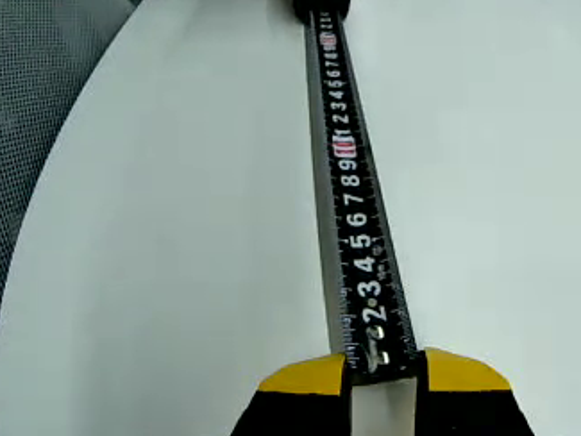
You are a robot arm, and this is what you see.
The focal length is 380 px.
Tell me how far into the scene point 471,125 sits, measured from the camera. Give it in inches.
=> 7 inches.
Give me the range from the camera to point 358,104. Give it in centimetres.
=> 20 centimetres.
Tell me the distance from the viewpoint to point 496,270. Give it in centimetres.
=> 14 centimetres.
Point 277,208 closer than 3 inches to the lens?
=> No.
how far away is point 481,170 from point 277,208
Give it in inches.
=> 4 inches.
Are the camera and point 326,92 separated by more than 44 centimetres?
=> No.
